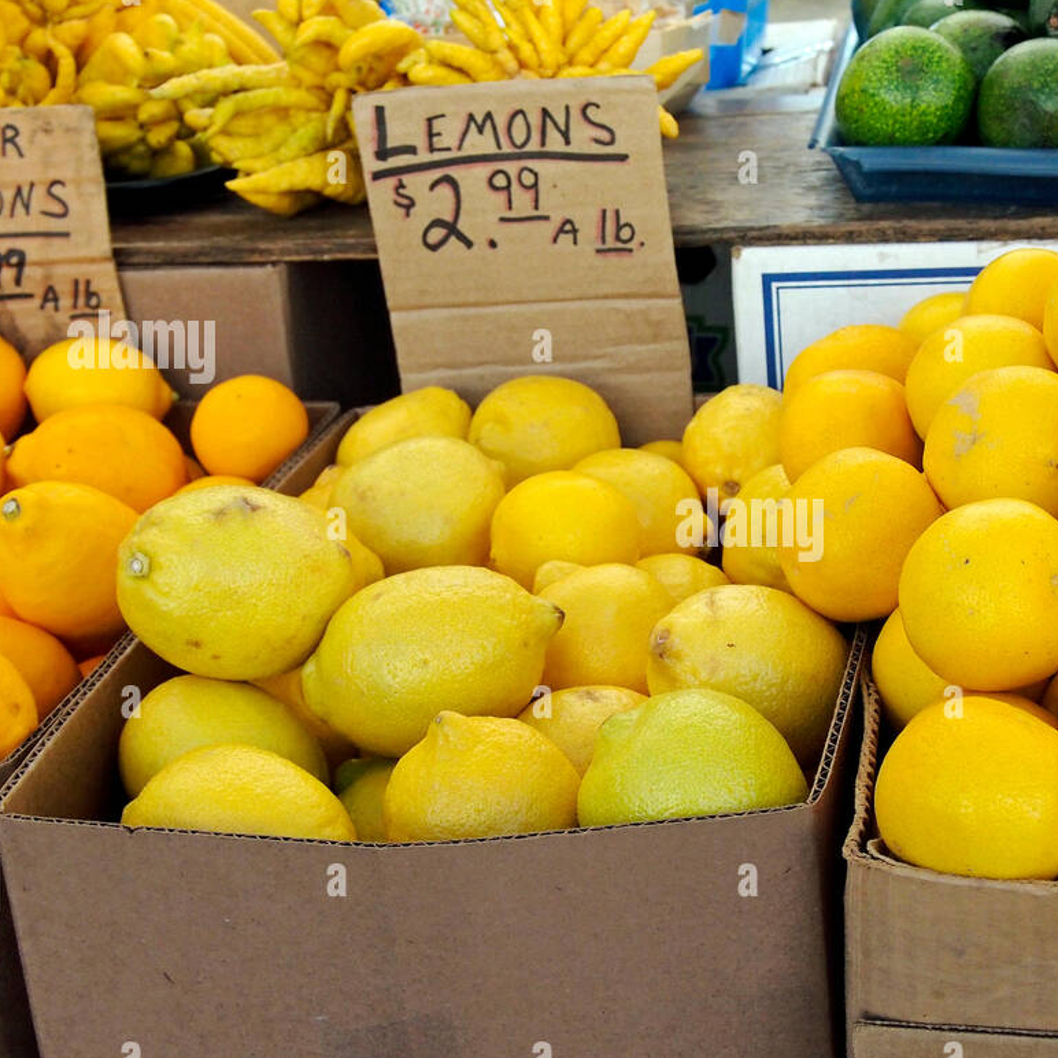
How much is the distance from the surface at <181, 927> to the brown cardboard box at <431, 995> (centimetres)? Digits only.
9.2
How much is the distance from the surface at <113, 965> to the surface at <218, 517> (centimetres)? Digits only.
17.7
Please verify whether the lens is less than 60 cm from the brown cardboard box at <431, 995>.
no
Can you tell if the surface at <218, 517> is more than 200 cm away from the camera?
no
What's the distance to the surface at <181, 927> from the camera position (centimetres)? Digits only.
81.3
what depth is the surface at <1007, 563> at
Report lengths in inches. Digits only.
31.2
